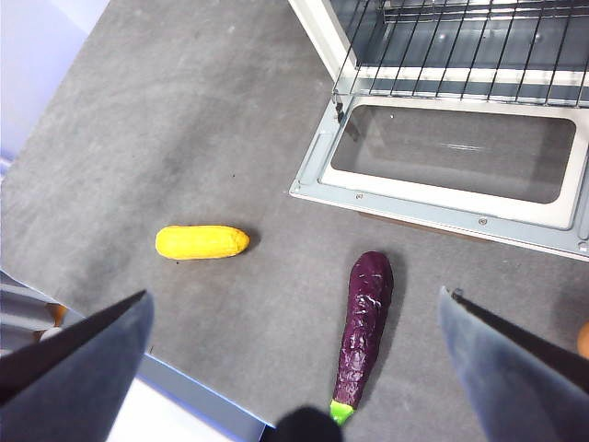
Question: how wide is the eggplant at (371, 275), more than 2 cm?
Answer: yep

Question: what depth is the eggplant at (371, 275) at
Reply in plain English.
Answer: Looks like 39.3 cm.

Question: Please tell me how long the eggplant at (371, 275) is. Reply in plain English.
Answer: It measures roughly 15.0 cm.

